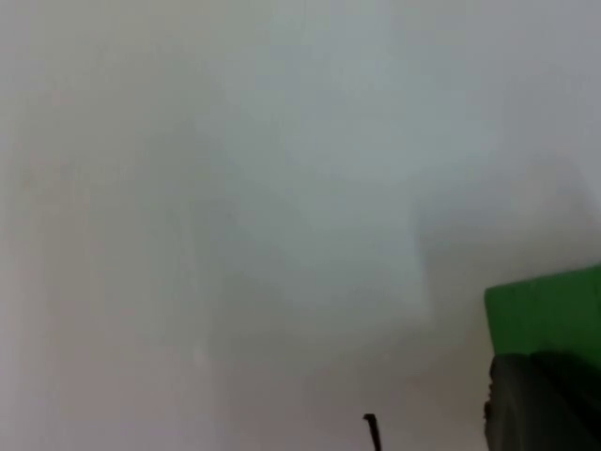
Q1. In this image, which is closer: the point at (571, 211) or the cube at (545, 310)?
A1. the cube at (545, 310)

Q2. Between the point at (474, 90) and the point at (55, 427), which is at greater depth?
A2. the point at (474, 90)

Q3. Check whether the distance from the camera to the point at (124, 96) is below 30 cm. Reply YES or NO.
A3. YES

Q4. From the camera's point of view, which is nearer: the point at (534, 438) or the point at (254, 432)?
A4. the point at (534, 438)

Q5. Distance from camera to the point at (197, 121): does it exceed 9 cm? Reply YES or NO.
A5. YES

